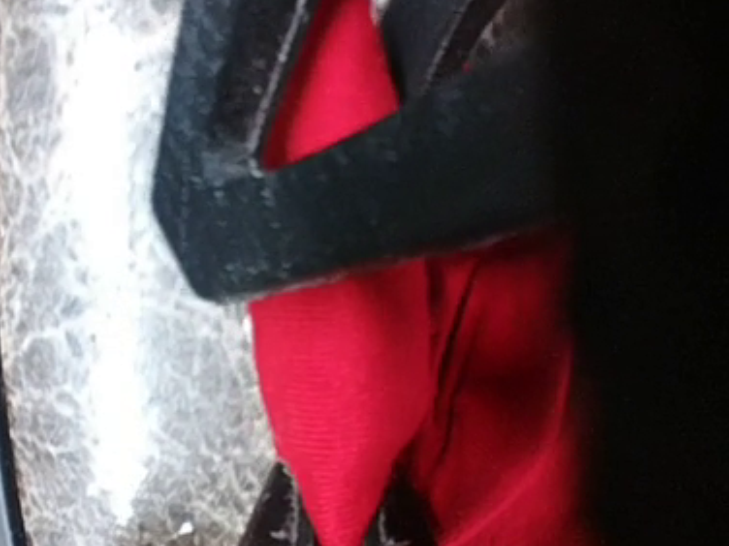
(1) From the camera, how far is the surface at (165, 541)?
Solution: I'd say 96 mm.
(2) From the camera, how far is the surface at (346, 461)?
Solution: I'd say 73 mm.
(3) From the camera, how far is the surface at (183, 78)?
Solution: I'd say 59 mm.
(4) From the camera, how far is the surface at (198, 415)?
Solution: I'd say 96 mm.
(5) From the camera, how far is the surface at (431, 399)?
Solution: I'd say 89 mm.
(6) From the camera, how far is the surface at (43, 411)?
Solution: I'd say 94 mm.
